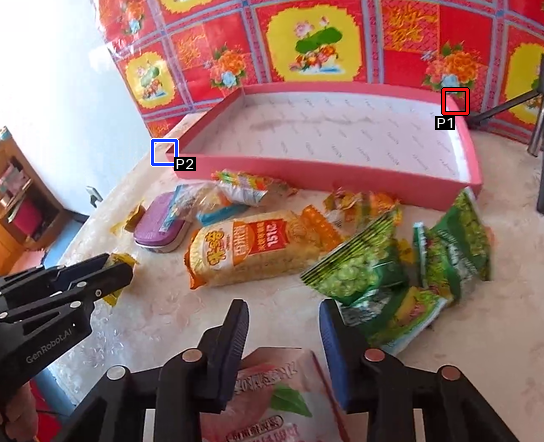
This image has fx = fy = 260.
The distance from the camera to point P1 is 22.6 centimetres.
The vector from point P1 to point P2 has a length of 37.5 centimetres.
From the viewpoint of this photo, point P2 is 31.5 centimetres away.
